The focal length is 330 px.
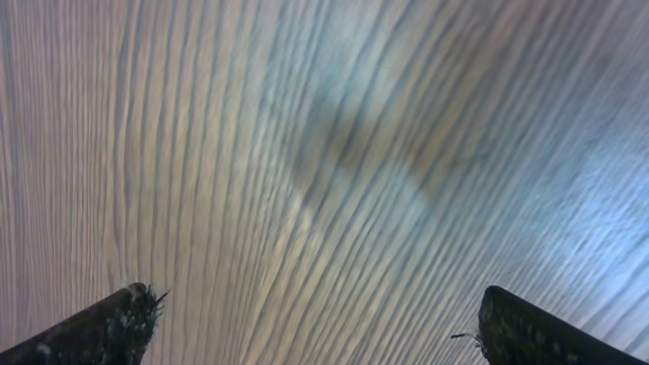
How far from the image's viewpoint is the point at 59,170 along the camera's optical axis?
8.91 inches

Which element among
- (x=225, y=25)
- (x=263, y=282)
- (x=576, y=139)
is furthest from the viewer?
(x=263, y=282)

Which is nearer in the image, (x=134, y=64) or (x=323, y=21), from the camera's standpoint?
(x=323, y=21)

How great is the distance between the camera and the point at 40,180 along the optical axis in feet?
0.769

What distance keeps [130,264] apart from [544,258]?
26.1 cm

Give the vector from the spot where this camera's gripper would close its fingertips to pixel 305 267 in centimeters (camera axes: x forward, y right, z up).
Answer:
(10.3, -0.9, -1.7)

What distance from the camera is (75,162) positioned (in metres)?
0.220

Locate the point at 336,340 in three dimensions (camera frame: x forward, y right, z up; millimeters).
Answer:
(211, 9, -102)

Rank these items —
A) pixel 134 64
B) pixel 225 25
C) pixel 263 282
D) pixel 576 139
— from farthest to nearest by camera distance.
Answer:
pixel 263 282 → pixel 134 64 → pixel 225 25 → pixel 576 139

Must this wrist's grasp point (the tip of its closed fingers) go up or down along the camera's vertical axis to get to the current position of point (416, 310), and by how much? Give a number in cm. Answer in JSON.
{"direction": "down", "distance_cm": 4.0}

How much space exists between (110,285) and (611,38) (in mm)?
333

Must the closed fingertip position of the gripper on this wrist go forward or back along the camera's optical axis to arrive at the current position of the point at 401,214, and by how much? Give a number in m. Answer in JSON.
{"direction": "forward", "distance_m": 0.077}

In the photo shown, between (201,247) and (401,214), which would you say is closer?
(401,214)

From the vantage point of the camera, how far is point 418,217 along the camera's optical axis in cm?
16.9

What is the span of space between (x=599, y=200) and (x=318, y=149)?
0.428 feet

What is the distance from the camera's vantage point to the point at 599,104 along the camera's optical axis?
134 millimetres

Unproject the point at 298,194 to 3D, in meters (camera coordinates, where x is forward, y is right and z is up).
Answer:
(0.183, -0.013, -0.007)

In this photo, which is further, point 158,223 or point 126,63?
point 158,223

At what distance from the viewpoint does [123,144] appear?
20.3 cm

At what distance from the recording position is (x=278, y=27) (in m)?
0.156

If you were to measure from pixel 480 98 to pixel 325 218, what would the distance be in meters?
0.097

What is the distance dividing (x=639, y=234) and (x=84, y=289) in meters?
0.358

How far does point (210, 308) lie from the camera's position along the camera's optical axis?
0.232 metres

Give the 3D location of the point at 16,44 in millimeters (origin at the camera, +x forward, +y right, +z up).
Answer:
(200, -186, 84)

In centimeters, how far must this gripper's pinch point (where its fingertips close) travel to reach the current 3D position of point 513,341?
5.0

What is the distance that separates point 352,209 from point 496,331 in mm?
98

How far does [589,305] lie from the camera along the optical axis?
0.161 meters
